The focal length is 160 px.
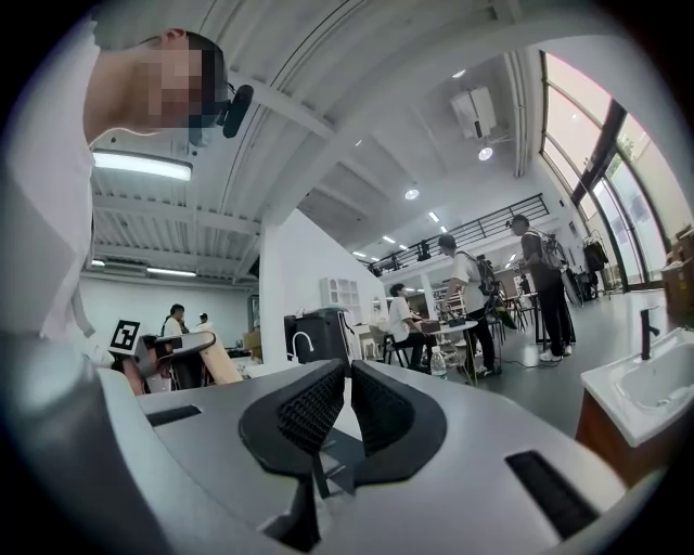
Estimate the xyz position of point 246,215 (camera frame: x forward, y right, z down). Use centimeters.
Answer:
(210.4, -150.0, -92.0)

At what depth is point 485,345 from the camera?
1319mm

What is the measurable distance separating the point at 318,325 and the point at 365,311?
8.163 feet

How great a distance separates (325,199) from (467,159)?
526.7cm

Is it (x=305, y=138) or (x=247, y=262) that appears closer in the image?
(x=305, y=138)

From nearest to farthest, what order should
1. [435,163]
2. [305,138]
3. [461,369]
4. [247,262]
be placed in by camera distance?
[305,138]
[461,369]
[247,262]
[435,163]

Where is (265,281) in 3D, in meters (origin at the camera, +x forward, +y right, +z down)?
(1.831, -0.995, 0.046)

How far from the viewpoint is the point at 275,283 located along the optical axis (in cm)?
190.9

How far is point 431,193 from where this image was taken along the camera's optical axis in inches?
216.57

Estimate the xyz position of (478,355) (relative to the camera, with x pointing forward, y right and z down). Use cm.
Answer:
(190.3, 192.0, 114.5)

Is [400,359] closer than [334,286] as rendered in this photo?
Yes

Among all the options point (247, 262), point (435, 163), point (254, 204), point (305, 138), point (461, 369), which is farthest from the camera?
point (435, 163)

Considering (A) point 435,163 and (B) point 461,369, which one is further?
(A) point 435,163

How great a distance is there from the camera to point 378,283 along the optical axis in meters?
5.061

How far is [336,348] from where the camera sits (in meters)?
1.753

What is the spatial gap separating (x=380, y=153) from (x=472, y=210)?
3.872 metres

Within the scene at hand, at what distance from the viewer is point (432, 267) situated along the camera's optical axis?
545.3 cm

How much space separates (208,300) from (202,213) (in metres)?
2.626

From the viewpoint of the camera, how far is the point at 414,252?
635.9cm

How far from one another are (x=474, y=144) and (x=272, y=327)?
22.346 feet

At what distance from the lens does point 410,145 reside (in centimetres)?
401.5

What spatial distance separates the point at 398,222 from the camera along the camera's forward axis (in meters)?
6.458

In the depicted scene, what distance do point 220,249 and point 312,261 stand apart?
1957 mm
